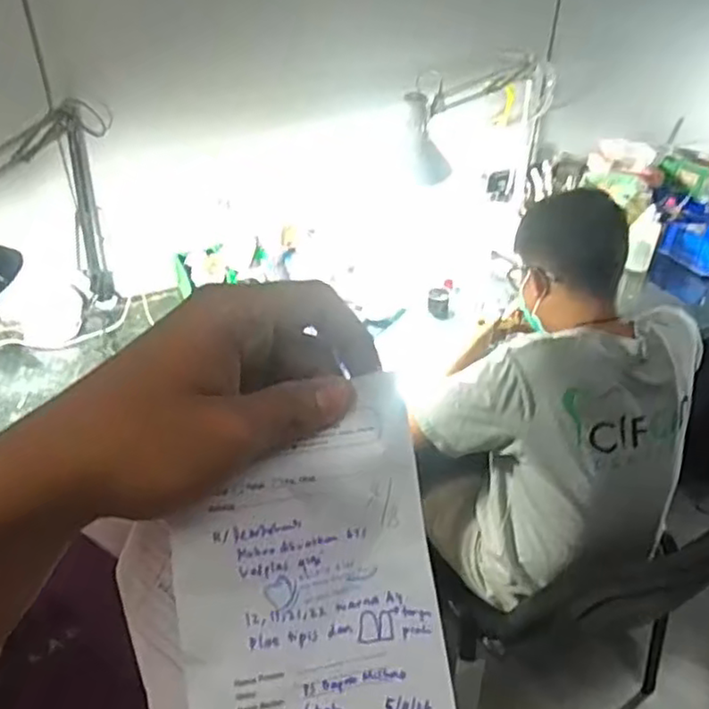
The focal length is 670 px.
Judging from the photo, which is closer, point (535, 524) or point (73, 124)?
point (535, 524)

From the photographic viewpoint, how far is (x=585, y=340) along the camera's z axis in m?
0.992

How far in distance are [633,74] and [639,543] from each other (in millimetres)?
1153

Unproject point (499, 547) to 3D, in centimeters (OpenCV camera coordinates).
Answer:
(25.6, 34.1, 117.3)

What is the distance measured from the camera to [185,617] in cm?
26.7

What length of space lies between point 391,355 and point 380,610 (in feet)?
3.686

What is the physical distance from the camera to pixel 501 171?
1663 mm

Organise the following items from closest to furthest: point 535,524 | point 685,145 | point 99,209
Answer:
point 535,524 < point 99,209 < point 685,145

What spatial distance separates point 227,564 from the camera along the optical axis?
273 millimetres

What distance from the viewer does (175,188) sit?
1439mm

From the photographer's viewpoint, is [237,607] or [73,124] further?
[73,124]

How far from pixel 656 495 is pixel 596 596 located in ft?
0.805

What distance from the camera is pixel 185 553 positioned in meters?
0.269

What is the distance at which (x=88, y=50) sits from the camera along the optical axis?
1.250 m

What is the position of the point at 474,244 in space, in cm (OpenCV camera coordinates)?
(28.9, -26.5, 160.1)

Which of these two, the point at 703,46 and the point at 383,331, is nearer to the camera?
the point at 383,331

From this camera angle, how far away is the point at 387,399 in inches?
11.14

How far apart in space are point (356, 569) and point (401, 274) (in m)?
1.280

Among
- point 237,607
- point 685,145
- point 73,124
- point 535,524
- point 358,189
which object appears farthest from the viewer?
point 685,145

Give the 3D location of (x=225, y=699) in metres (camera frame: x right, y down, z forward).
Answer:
(-0.051, 0.138, 0.266)

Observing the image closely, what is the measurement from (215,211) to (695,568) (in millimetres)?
1171

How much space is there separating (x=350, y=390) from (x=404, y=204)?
1414 millimetres

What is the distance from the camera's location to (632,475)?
1.047 meters
